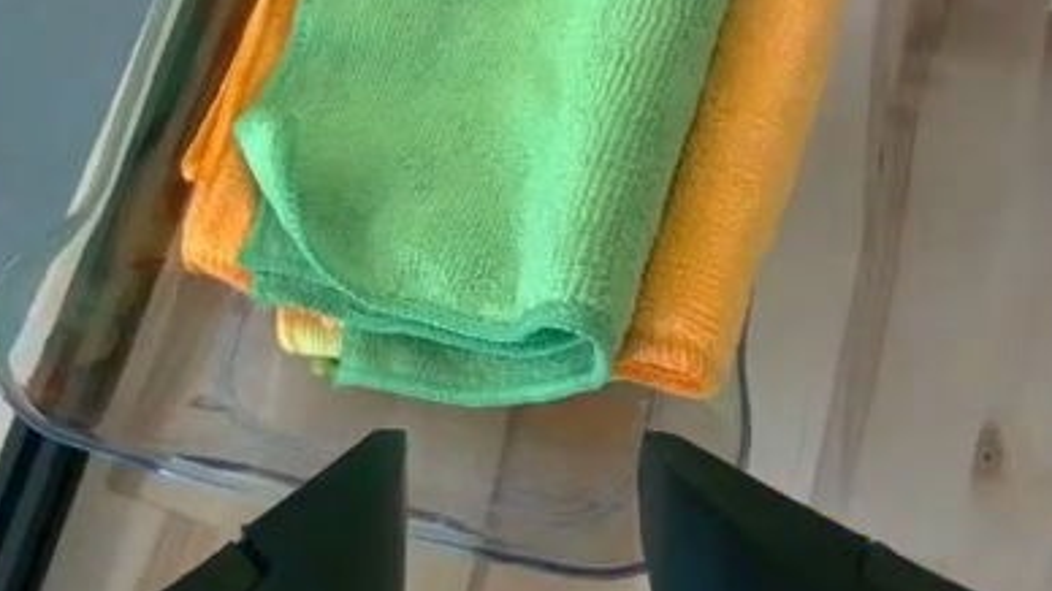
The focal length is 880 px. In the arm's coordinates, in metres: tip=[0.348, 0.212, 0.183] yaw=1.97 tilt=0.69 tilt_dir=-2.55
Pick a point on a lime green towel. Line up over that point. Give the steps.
Lime green towel: pixel (505, 104)
Going straight down, the gripper lands at: (568, 555)
Error right in the picture ≈ -0.010 m
Error up in the picture ≈ 0.114 m
Picture right, in the arm's axes = (cos(yaw), sin(yaw)) = (cos(1.97), sin(1.97)) = (-0.389, 0.921)
Picture up, in the arm's axes = (-sin(yaw), cos(yaw)) = (-0.921, -0.389)
Move = error right * picture right + error up * picture up = -0.010 * (-0.389, 0.921) + 0.114 * (-0.921, -0.389) = (-0.101, -0.054) m
New position = tip + move = (0.348, 0.212) + (-0.101, -0.054) = (0.247, 0.158) m
Distance to move = sqrt((-0.101)^2 + (-0.054)^2) = 0.115 m
Lined up before the move (within 0.02 m)? 0.115 >= 0.02, so no
